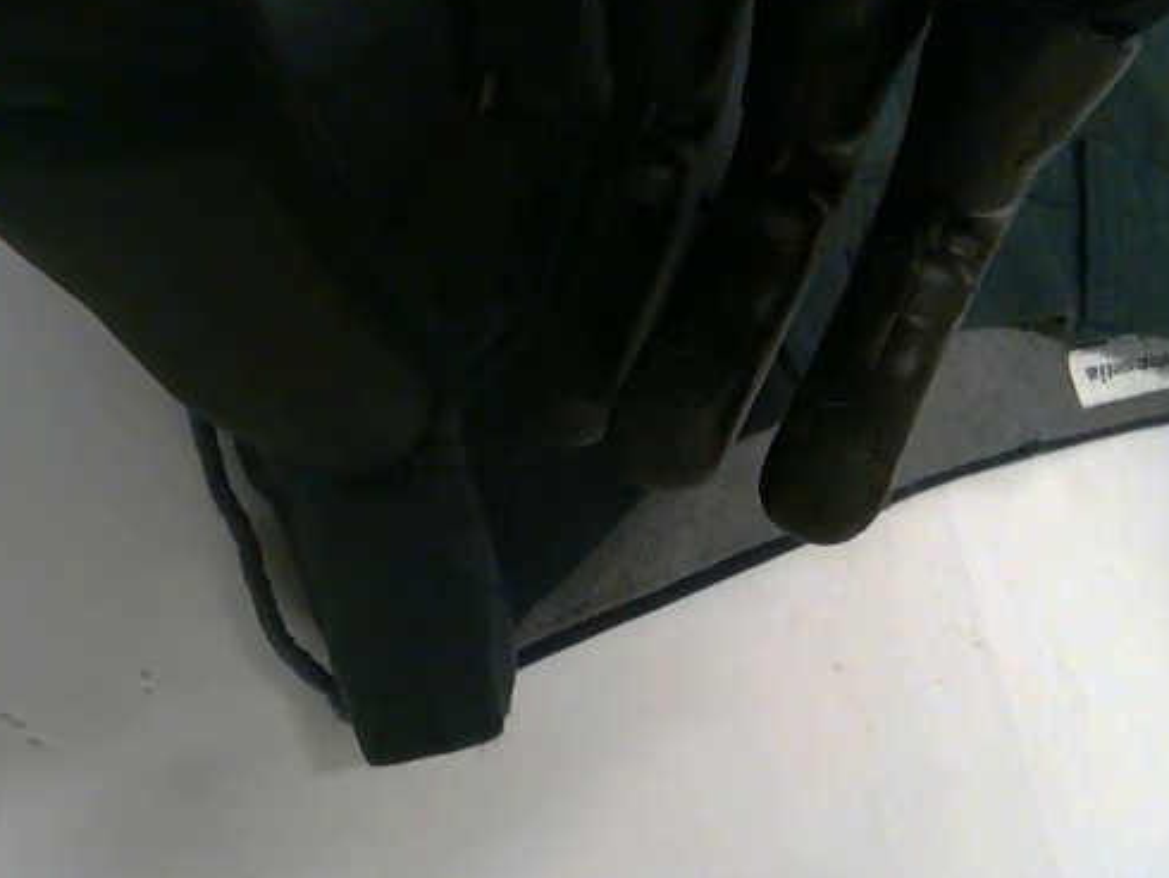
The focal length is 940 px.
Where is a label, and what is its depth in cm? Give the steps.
Position in the image: (1132, 373)
Edge pixels: (1122, 337), (1135, 398)
Apparent size = sqrt((1135 - 1122)**2 + (398 - 337)**2) = 62 px
True size ~ 1.9 cm
Depth = focal length * true size / apparent size = 940 * 1.9 / 62 = 28.8 cm
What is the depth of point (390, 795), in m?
0.145
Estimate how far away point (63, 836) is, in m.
0.122
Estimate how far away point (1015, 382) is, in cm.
25.3
